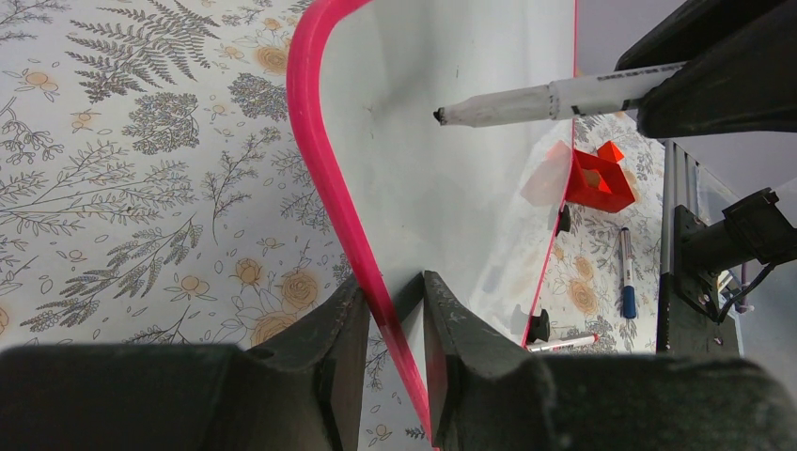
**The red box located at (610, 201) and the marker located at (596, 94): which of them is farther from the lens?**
The red box is the farther one.

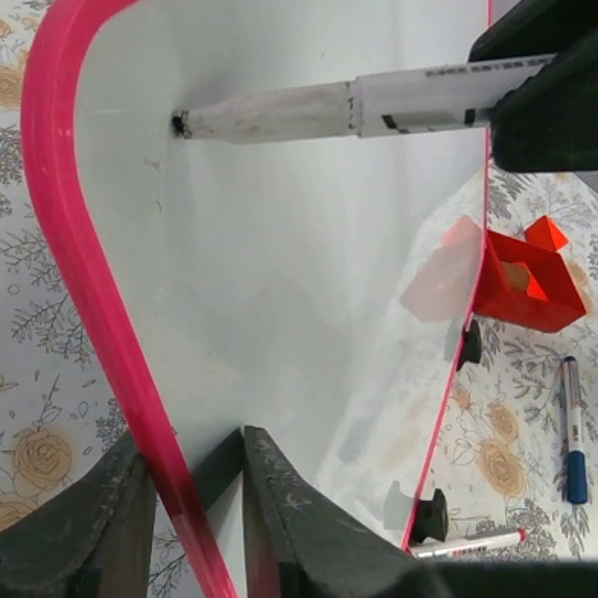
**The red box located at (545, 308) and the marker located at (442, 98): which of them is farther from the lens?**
The red box is the farther one.

